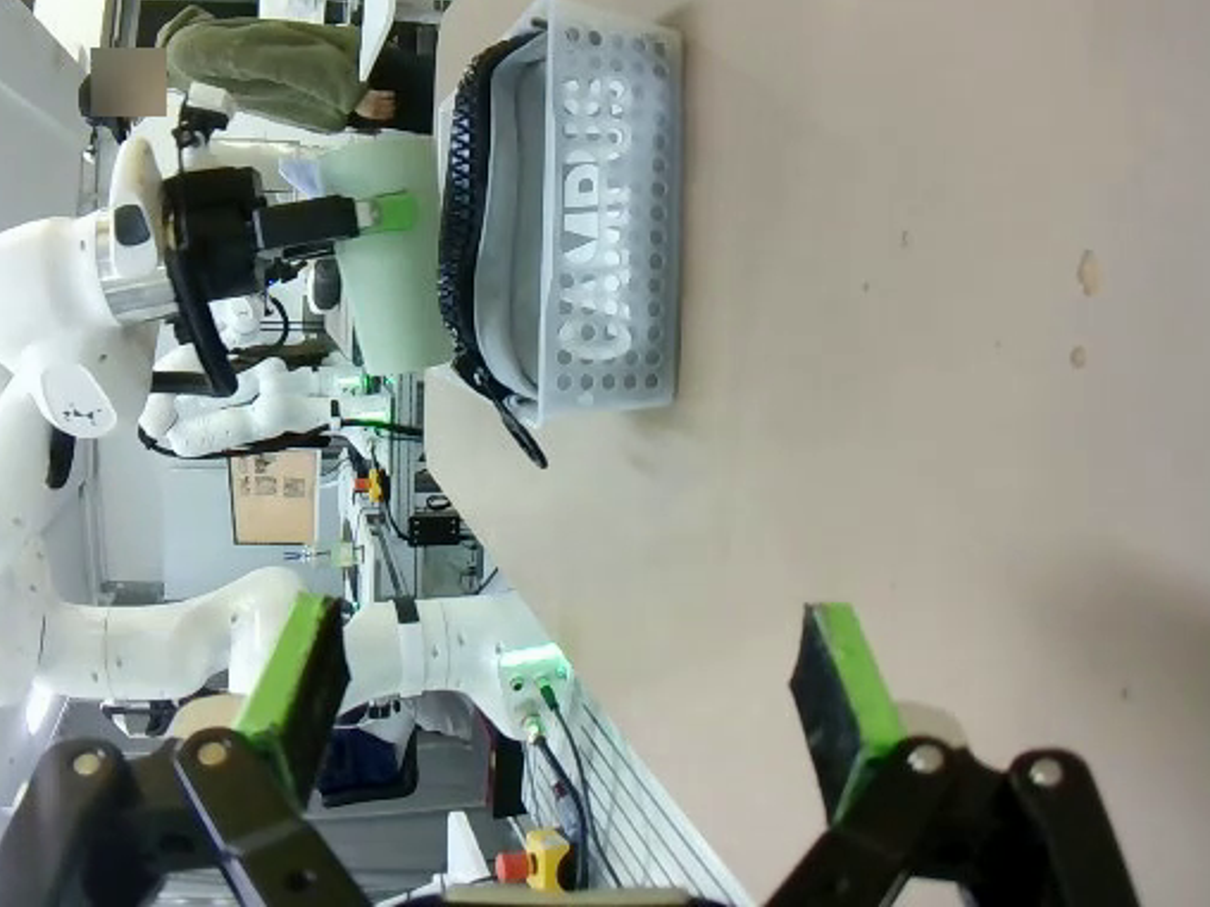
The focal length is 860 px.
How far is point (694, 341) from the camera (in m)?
0.41
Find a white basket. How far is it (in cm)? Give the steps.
Location: (599, 258)
Edge pixels: (575, 409), (583, 9)
Size in pixels = sqrt((583 - 575)^2 + (409 - 9)^2) = 400 px
Real size: about 19.7 cm
Distance = focal length * real size / size in pixels = 860 * 19.7 / 400 = 42.4 cm
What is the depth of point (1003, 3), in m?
0.21
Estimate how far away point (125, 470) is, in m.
4.46
